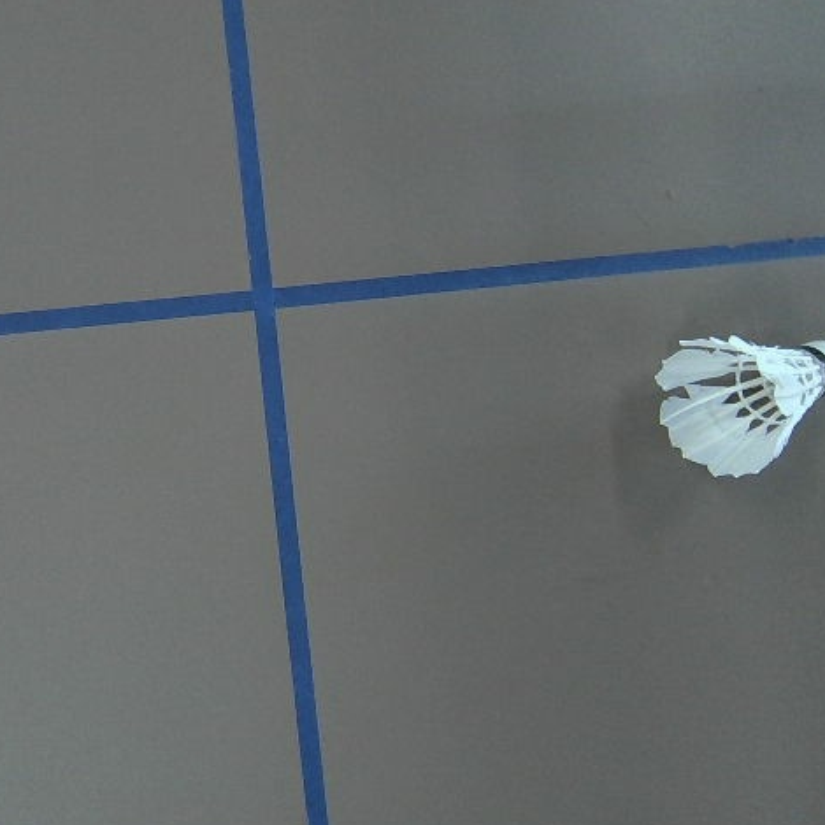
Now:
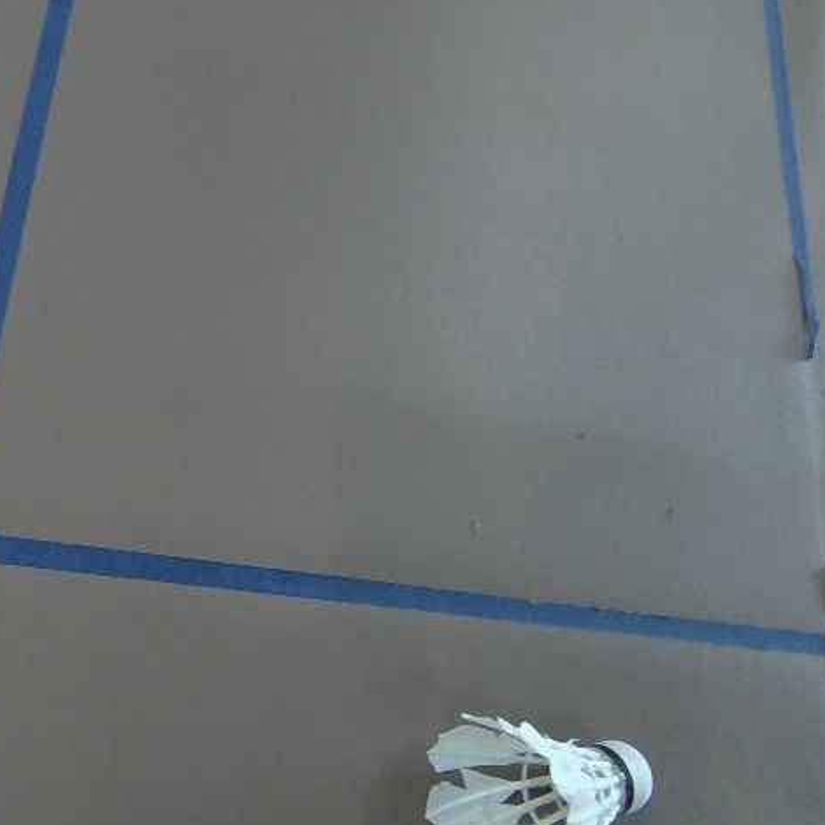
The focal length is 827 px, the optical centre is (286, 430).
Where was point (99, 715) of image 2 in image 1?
[402, 395]
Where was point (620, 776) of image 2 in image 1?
[821, 365]
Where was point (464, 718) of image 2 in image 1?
[681, 344]
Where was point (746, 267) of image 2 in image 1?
out of view
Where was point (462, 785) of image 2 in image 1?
[687, 396]
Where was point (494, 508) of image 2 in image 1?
[686, 173]
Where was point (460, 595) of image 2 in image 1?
[665, 253]
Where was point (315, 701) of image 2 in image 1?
[558, 357]
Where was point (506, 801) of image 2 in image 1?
[725, 401]
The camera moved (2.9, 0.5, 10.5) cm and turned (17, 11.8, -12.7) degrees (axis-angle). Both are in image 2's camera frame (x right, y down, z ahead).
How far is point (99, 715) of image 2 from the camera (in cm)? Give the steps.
In image 1: (402, 395)
Lens distortion: small
Corrected for the turn = (402, 395) rotated by (-17, -11.8, 12.7) degrees = (209, 651)
Shift in x = 209 − 99 = 110 px
Pixels from centre = 209 − 286 = -77 px
Depth = (focal length × move right − pixels from centre × move ahead) ÷ shift = (827 × 2.9 − (-77) × 10.5) ÷ 110 = (2398.3 − (-808.5)) ÷ 110 = 3206.8 ÷ 110 = 29.2 cm
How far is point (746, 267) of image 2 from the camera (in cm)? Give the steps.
In image 1: out of view, so can't triangulate
Estimated depth ≈ 44.6 cm
